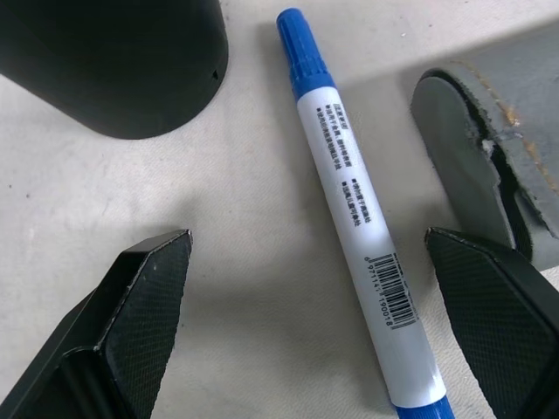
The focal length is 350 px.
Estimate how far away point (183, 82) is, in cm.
9.9
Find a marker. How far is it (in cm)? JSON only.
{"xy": [406, 360], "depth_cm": 8.4}
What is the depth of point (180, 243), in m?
0.095
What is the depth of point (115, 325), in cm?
6.0
